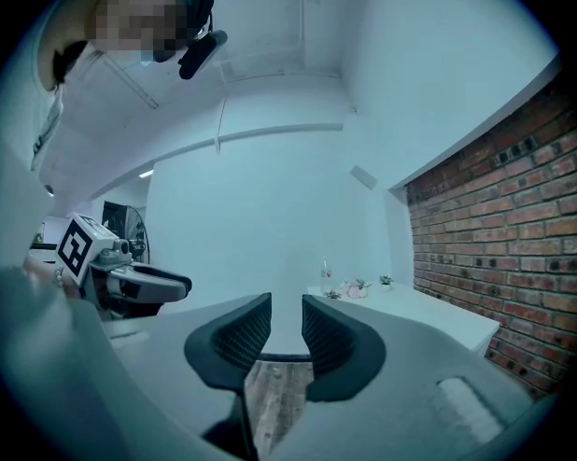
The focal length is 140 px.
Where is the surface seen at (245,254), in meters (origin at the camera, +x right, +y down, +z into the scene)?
(-0.348, 0.192, 1.105)

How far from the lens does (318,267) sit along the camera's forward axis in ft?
3.438

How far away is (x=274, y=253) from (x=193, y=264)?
77.1 cm

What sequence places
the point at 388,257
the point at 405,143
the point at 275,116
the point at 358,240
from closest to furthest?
the point at 405,143, the point at 388,257, the point at 358,240, the point at 275,116

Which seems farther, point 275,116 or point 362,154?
point 275,116

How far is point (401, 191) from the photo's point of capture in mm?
893

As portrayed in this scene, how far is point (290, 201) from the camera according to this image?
1.118m

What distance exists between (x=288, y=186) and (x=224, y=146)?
0.812 m

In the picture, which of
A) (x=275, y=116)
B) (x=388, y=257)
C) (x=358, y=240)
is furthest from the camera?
(x=275, y=116)

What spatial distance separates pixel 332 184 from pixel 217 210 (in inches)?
39.96

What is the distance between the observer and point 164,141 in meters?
1.270

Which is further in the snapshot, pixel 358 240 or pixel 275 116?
pixel 275 116

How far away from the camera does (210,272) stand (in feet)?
3.654

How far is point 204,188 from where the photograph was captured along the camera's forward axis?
1194 mm

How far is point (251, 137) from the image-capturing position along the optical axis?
1.208 m

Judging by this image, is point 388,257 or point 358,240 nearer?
point 388,257

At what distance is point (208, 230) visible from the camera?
115.2cm

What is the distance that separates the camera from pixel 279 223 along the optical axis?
1108 mm

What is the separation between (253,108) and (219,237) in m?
1.356

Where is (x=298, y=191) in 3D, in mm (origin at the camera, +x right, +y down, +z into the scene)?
(80, -313, 1121)

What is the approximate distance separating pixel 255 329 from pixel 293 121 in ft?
4.944

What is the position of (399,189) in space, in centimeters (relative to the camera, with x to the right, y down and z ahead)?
(83.5, -30.2, 89.5)

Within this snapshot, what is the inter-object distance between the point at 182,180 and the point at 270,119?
42.80 inches
